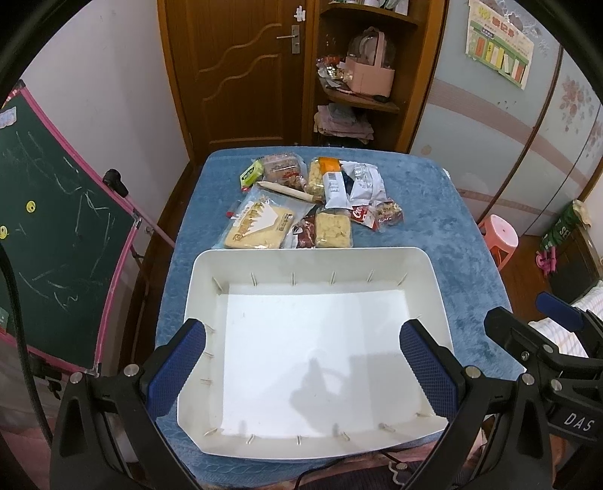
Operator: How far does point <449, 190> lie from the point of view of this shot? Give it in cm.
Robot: The depth is 50.4 centimetres.
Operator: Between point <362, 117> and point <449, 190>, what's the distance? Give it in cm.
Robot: It's about 82.7 centimetres.
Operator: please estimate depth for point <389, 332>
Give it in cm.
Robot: Roughly 31.2 centimetres.
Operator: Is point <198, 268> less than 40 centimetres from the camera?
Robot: Yes.
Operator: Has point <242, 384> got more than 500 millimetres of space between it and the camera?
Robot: No.
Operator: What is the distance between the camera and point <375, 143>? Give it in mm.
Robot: Maybe 1027 millimetres.
